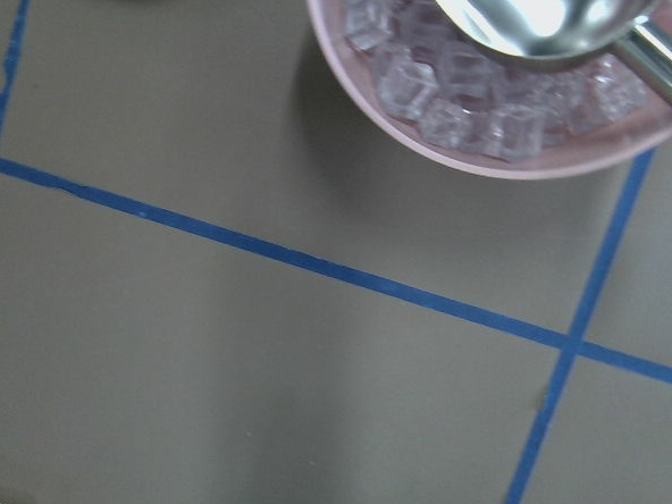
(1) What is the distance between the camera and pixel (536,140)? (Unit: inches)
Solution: 10.4in
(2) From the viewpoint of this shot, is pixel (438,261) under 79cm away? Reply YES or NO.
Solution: YES
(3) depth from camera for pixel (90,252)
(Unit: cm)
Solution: 35.2cm
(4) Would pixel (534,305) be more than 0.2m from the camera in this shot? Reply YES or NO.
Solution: YES
